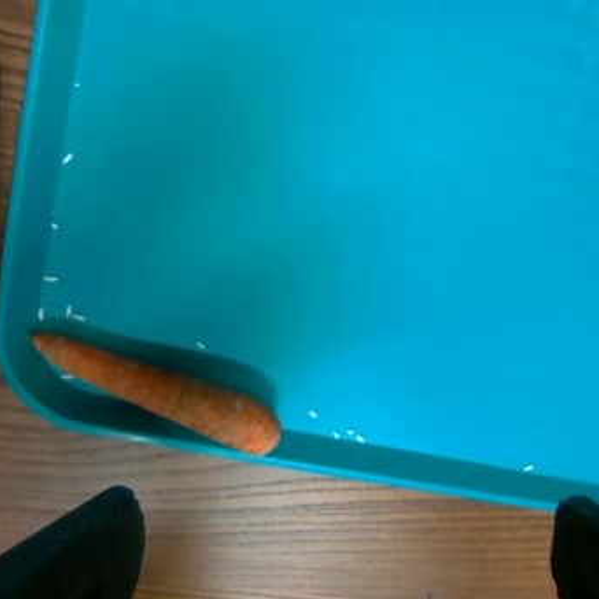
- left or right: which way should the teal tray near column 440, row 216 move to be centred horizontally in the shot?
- left
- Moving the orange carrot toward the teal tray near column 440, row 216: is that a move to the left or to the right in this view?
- right
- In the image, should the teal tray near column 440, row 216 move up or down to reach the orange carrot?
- down
